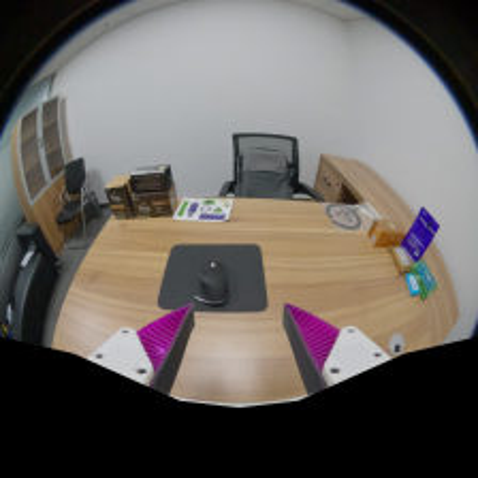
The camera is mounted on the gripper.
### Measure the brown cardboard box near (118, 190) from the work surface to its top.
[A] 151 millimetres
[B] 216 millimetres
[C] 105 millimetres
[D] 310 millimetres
[A]

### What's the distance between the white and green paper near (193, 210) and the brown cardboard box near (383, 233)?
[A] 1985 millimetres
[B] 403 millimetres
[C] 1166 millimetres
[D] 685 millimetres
[D]

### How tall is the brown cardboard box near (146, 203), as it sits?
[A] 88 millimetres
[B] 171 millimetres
[A]

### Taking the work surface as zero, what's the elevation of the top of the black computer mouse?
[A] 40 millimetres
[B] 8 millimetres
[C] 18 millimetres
[A]

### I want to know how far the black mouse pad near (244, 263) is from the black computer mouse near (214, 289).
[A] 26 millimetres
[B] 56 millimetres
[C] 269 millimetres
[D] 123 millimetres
[D]

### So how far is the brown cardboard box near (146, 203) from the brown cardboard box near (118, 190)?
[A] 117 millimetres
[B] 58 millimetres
[A]

